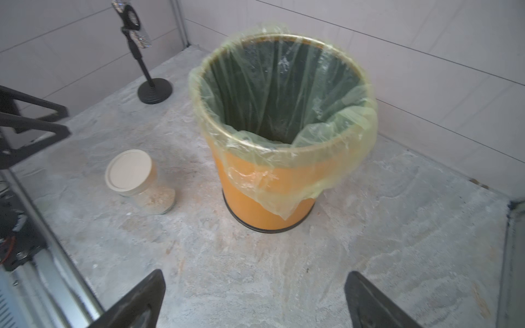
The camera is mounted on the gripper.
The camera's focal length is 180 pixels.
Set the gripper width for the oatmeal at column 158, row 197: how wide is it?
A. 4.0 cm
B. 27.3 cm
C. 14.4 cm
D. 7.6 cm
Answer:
D
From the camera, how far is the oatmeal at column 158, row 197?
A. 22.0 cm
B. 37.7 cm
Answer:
B
